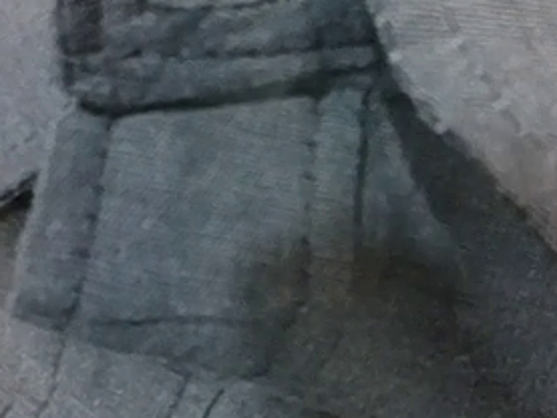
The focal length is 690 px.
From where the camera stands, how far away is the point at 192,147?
0.205ft

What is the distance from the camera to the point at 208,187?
2.48 inches

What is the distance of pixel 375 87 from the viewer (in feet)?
0.209

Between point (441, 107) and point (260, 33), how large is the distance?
2.0cm

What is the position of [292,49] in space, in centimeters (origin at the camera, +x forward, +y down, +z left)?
(6.1, -1.4, -0.1)

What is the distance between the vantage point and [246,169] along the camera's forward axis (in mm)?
63

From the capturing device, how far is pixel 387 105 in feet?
0.212

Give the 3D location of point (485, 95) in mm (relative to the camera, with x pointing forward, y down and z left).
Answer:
(46, -8, -14)

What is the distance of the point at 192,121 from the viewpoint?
2.44 inches

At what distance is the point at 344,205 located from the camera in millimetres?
66

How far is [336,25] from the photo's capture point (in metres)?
0.059

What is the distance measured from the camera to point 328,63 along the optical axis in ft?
0.203

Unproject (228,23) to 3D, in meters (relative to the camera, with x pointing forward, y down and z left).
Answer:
(0.058, -0.016, 0.005)
